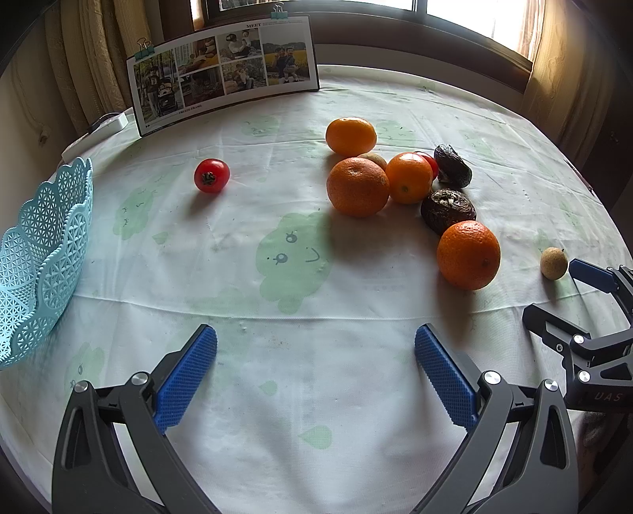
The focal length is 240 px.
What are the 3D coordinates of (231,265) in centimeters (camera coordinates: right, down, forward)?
(-4.8, 0.4, 13.6)

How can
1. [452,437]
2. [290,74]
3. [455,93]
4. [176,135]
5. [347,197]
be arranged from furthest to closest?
[455,93]
[290,74]
[176,135]
[347,197]
[452,437]

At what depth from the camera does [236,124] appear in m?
0.249

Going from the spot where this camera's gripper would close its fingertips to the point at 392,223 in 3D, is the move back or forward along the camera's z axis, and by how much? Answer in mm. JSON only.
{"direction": "forward", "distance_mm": 23}

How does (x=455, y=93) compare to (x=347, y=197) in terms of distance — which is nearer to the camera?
(x=347, y=197)

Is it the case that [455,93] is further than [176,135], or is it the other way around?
[455,93]

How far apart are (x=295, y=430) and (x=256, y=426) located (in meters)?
0.017

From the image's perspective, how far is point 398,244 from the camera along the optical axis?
0.472 ft

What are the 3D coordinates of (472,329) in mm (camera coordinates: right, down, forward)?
(89, 40, 111)

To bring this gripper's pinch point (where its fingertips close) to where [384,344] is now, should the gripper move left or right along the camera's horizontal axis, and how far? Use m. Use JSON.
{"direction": "right", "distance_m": 0.034}

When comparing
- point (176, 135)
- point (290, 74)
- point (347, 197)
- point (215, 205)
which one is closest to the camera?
point (347, 197)

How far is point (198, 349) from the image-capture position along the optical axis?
3.60 inches

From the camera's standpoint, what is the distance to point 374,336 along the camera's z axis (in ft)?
0.369

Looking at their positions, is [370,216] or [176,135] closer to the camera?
[370,216]

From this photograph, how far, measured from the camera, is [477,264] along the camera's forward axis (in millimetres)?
104

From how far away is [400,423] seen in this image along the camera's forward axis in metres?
0.087

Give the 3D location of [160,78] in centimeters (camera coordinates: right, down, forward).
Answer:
(-22.6, -26.5, 22.7)

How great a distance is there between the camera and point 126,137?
28.3cm

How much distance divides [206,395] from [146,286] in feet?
0.261

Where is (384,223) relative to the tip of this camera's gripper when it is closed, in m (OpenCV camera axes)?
(0.046, -0.058, 0.023)

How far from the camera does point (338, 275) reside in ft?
0.431

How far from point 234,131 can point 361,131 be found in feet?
0.484

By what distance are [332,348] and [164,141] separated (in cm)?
31.0

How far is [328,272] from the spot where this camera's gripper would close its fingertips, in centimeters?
2.8

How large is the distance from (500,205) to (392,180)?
12.1cm

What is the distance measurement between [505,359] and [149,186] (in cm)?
31.1

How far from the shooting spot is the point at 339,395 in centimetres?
9.7
